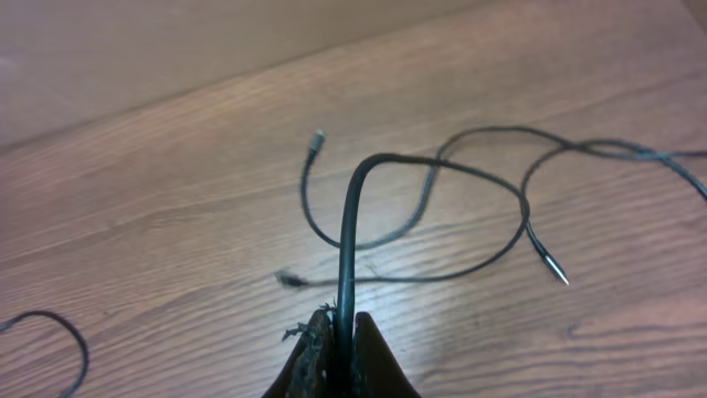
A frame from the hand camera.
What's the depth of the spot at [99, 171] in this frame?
~44.8 cm

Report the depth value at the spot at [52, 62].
~38.5 cm

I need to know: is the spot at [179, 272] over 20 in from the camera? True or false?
False

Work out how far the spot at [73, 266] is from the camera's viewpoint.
~41.2 cm

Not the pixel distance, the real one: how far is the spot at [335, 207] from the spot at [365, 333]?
~31.3 cm

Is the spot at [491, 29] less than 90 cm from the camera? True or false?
True

